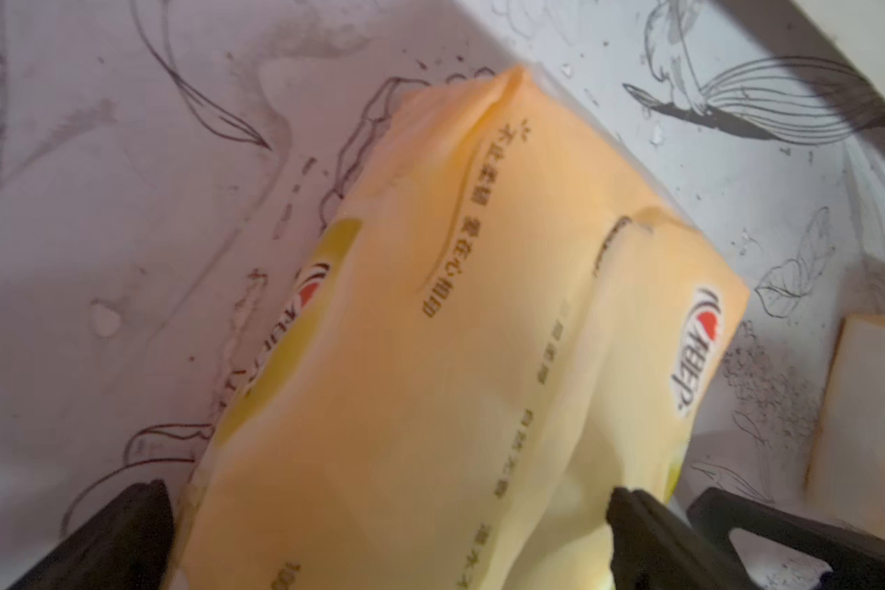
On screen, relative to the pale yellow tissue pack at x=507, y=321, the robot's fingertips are lower.
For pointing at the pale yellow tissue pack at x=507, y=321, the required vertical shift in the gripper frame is up.
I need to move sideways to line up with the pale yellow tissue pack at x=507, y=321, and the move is 2.1 cm to the right.
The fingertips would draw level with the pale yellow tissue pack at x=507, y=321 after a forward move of 0.9 cm.
